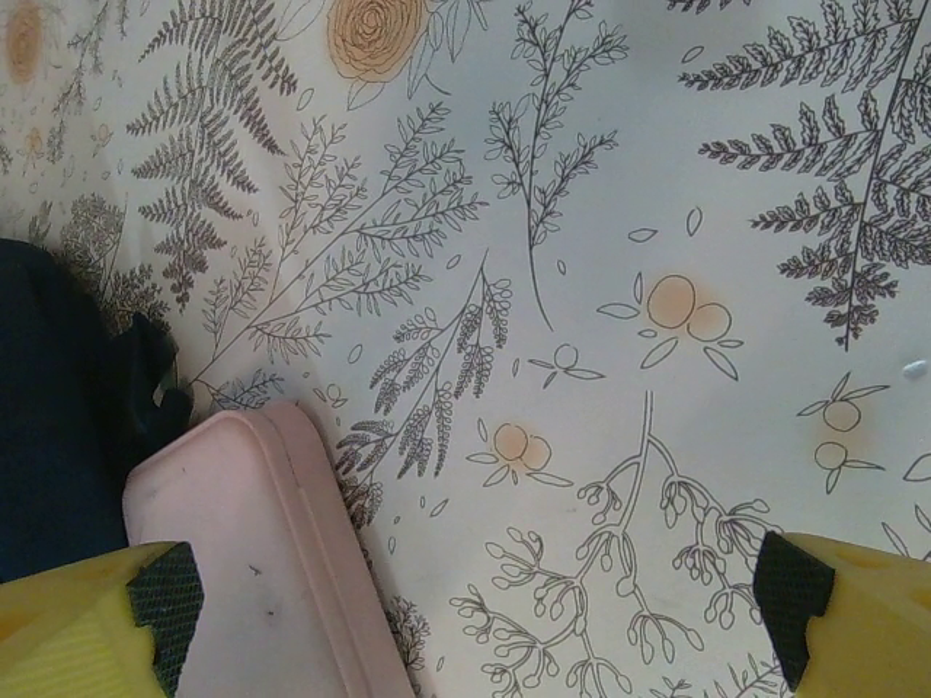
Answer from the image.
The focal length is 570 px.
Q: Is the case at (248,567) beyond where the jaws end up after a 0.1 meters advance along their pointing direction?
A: No
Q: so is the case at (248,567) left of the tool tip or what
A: Yes
